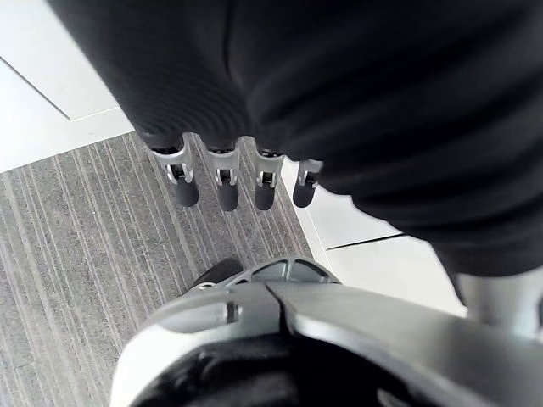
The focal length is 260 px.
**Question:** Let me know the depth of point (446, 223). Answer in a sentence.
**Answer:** The camera is separated from point (446, 223) by 6.6 cm.

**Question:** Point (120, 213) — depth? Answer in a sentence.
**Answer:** Point (120, 213) sits 55.4 cm from the camera.

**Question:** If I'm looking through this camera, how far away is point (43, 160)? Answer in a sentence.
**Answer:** Point (43, 160) sits 55.3 cm from the camera.

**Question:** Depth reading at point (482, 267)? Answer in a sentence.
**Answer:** Point (482, 267) sits 8.9 cm from the camera.

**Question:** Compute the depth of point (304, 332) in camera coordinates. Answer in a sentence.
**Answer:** The estimated depth of point (304, 332) from the camera is 6.5 cm.

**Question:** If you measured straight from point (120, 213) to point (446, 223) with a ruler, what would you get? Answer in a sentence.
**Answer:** The distance from point (120, 213) to point (446, 223) is 62.1 cm.

